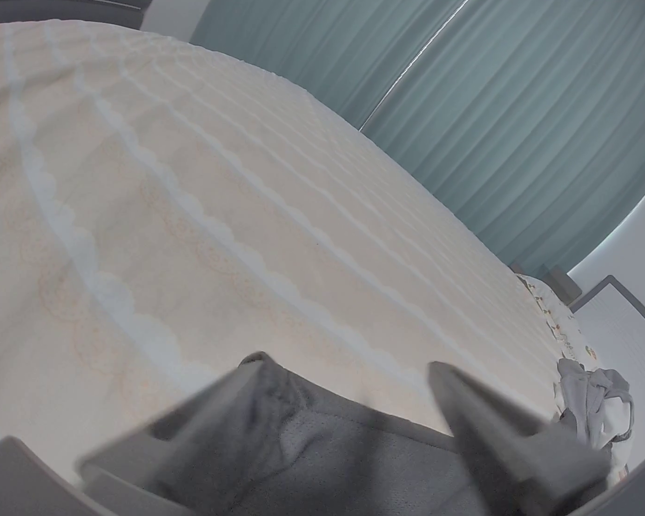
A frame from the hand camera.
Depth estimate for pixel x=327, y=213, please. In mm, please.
Maybe 261 millimetres.
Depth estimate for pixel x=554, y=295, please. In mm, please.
Maybe 847 millimetres.
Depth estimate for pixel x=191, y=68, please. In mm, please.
Maybe 347 millimetres.
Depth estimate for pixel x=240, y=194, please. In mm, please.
Maybe 194 millimetres.
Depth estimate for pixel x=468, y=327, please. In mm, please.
Maybe 280 millimetres.
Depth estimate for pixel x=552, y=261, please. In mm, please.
Maybe 1245 millimetres.
